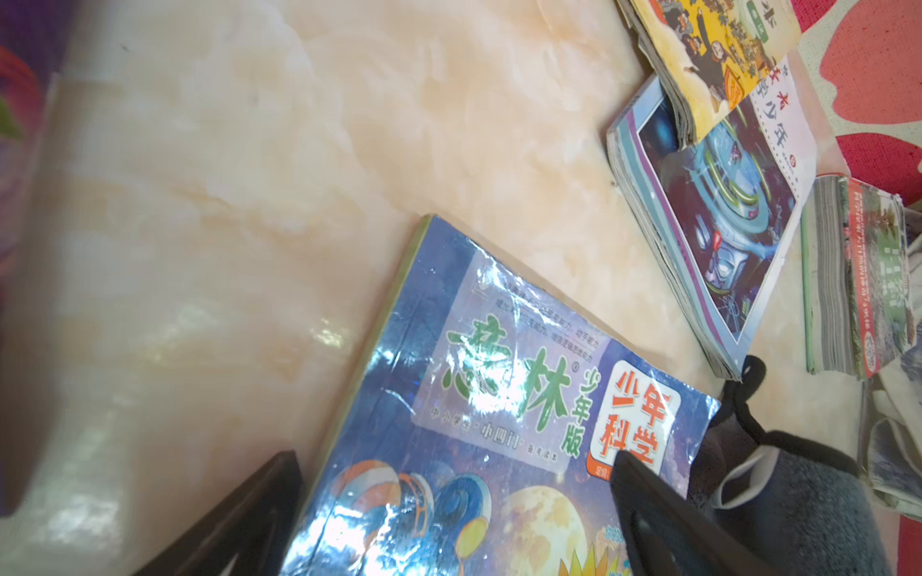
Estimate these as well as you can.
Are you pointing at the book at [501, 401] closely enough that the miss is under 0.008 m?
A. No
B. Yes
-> A
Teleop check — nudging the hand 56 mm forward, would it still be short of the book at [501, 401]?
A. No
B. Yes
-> A
